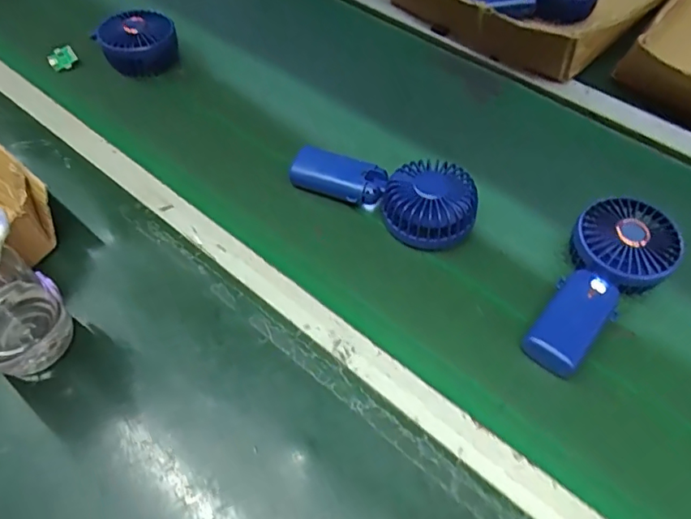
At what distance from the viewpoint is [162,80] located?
64.1 centimetres

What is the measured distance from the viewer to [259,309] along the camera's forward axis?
0.44m

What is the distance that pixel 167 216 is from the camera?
0.50 meters

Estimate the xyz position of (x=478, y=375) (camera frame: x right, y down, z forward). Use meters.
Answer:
(0.113, 0.099, 0.451)

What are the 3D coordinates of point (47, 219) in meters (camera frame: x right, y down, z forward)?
(-0.257, -0.035, 0.456)

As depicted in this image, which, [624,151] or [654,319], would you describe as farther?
[624,151]

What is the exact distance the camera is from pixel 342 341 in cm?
43.4

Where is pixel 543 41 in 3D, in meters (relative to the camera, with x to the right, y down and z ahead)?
(0.234, -0.257, 0.624)

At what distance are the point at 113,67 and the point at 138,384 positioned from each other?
0.41 meters

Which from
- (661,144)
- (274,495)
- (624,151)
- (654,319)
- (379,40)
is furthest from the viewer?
(379,40)

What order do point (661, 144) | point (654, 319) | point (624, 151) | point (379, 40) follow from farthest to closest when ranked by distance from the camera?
point (379, 40) → point (624, 151) → point (661, 144) → point (654, 319)

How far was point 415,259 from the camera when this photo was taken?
1.636 ft

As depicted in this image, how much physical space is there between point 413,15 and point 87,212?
508 mm

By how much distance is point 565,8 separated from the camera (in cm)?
70.5

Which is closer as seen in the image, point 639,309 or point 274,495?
point 274,495

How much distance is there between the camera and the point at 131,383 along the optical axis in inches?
16.20

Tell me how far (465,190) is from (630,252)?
151 mm

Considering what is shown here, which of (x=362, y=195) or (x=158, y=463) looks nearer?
(x=158, y=463)

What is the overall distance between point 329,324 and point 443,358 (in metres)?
0.11

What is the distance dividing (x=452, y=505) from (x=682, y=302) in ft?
0.97

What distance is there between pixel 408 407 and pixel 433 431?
0.081 feet

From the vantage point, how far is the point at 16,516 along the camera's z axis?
353mm

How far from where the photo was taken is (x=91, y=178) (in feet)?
1.70
